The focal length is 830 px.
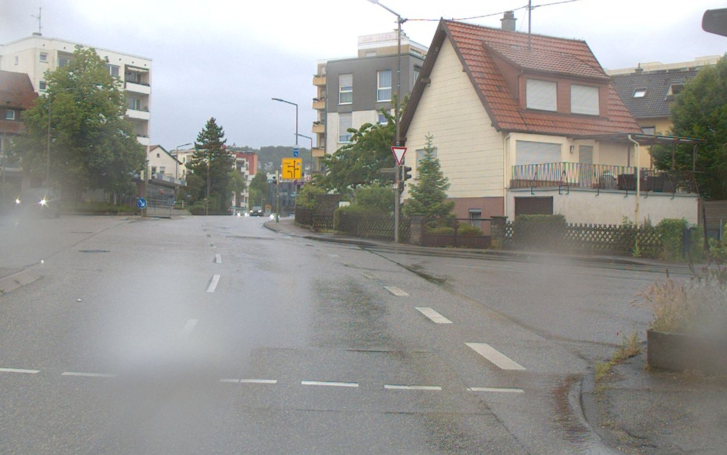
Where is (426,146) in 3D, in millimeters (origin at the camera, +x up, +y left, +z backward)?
(3530, -2860, -37551)

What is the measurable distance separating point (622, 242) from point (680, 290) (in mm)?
18969

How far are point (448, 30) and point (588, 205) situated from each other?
9826mm

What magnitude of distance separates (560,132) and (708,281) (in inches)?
1059

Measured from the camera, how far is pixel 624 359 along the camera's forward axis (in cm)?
806

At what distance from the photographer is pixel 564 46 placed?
3865 cm

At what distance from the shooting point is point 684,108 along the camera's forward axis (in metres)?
41.3

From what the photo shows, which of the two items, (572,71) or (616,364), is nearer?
(616,364)

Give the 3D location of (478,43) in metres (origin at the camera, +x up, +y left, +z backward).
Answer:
(7.55, -4.96, -35.63)

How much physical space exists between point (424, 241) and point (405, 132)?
29.4 ft

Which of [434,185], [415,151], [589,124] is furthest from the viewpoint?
[415,151]

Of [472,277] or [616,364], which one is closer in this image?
[616,364]

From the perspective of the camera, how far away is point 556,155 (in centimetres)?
3390

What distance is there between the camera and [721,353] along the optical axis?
6919 mm

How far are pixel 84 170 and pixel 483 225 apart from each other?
4684cm

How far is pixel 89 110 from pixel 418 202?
4735 centimetres

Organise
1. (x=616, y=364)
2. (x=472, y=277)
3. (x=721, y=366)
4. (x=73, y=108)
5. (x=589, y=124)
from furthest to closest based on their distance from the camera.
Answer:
1. (x=73, y=108)
2. (x=589, y=124)
3. (x=472, y=277)
4. (x=616, y=364)
5. (x=721, y=366)

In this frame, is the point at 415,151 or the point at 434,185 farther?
the point at 415,151

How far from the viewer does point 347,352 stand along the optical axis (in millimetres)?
8611

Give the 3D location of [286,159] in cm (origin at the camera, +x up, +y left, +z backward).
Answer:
(485, 579, -6223)

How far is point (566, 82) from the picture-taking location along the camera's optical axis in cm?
3504

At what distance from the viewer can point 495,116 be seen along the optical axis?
3265cm

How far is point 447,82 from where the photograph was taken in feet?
118
